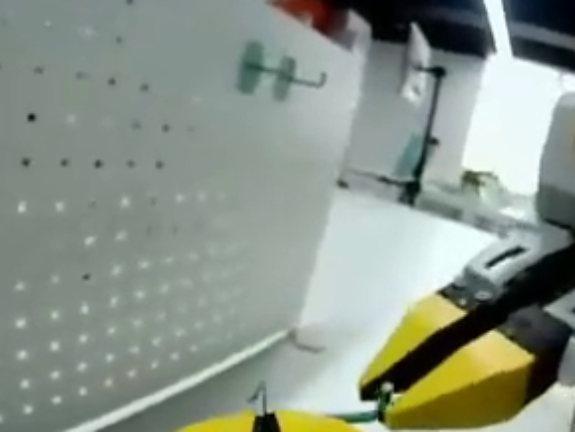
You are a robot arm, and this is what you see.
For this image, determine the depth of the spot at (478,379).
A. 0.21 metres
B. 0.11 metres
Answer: B.
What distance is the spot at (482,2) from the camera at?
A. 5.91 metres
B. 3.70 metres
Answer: B.
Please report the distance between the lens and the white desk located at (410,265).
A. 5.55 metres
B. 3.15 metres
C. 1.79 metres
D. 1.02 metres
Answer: D.
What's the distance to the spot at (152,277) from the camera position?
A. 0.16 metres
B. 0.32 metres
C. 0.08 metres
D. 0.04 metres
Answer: B.
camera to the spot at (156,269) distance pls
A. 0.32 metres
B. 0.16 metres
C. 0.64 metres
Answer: A.
